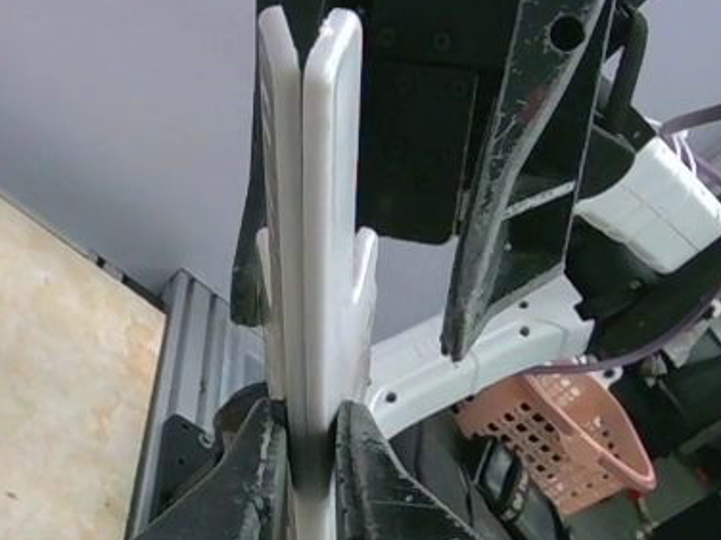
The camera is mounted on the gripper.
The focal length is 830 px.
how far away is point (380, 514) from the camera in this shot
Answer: The camera is 3.5 in from point (380, 514).
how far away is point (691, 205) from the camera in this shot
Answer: The camera is 19.2 in from point (691, 205).
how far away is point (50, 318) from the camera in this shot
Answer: The camera is 25.6 in from point (50, 318).
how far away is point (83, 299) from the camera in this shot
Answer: The camera is 27.5 in from point (83, 299).
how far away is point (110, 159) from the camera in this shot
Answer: The camera is 30.5 in from point (110, 159).
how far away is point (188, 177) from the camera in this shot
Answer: The camera is 31.3 in from point (188, 177).
